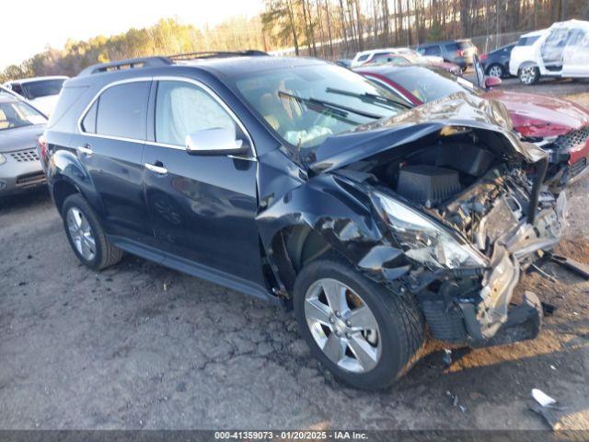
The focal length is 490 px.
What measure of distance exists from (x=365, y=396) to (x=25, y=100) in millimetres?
9188

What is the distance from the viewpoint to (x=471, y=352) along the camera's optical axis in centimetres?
306

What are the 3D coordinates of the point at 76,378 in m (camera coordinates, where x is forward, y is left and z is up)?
(3.35, 1.50, -1.09)

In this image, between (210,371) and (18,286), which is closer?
(210,371)

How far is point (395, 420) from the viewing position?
104 inches

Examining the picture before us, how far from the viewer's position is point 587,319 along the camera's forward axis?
3271 millimetres

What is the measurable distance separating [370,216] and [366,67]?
5.05m

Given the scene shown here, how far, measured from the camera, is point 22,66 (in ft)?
181

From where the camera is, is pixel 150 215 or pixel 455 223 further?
pixel 150 215

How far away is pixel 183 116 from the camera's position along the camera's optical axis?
12.0 ft

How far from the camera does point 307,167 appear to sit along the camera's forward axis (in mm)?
2914

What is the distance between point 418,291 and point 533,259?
1.03 m

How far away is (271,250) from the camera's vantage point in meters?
3.05

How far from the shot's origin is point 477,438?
8.00 feet

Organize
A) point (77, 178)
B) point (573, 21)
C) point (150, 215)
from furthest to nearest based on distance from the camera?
point (573, 21)
point (77, 178)
point (150, 215)

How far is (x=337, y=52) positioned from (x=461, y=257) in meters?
49.3

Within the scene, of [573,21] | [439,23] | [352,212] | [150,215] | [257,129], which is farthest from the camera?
[439,23]

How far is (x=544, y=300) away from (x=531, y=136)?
2581 mm

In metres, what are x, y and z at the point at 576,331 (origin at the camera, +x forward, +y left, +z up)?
(3.16, -1.84, -0.72)

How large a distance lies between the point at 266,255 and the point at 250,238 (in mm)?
163

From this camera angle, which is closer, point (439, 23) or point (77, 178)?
point (77, 178)

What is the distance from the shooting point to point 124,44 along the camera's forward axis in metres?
61.7

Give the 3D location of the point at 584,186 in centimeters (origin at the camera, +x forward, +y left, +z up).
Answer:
(580, -347, 41)
